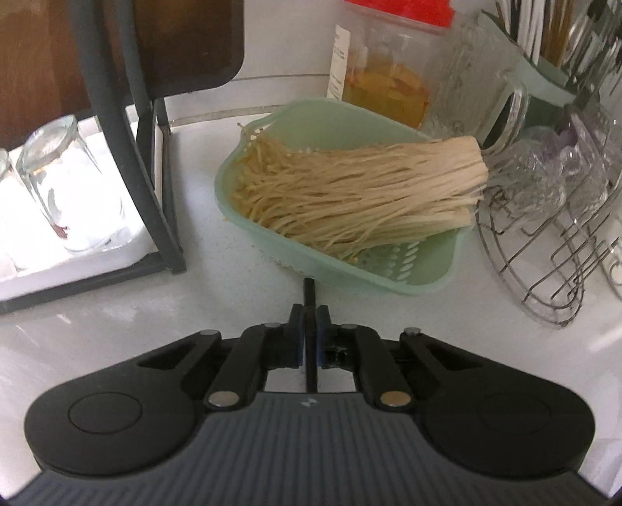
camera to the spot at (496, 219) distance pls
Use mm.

~247 millimetres.

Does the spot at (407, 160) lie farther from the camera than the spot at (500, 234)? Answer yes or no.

No.

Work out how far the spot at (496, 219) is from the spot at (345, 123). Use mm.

~177 millimetres.

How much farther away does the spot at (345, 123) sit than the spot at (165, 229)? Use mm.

~55 millimetres.

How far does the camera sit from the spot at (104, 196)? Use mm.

~179 millimetres.

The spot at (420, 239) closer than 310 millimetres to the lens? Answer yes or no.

Yes.

